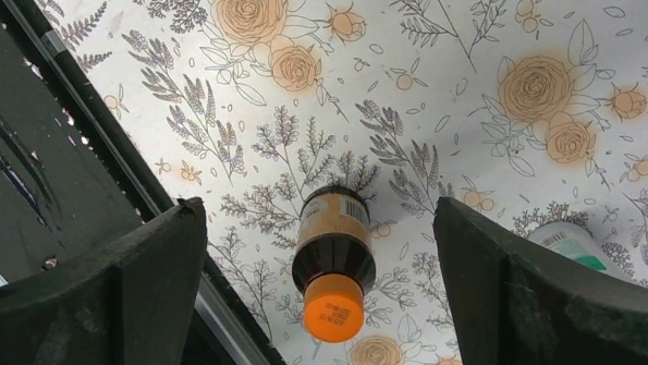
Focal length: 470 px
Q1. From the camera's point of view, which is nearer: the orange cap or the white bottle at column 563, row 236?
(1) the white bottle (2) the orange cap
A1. 2

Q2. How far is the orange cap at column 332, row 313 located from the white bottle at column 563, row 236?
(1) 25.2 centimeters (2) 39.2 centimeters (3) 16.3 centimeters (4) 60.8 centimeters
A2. 3

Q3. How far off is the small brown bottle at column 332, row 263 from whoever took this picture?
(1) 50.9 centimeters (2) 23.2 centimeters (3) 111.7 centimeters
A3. 2

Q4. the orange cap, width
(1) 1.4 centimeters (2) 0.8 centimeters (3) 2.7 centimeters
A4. 3

